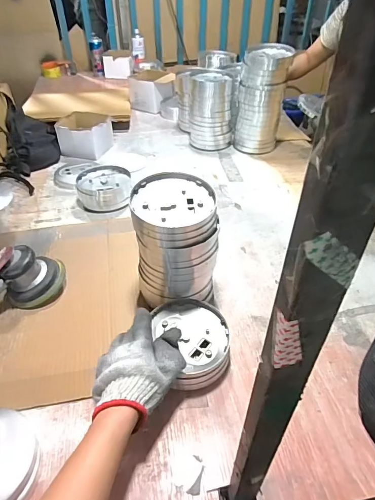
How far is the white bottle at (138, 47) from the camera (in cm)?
171.3
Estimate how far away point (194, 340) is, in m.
0.543
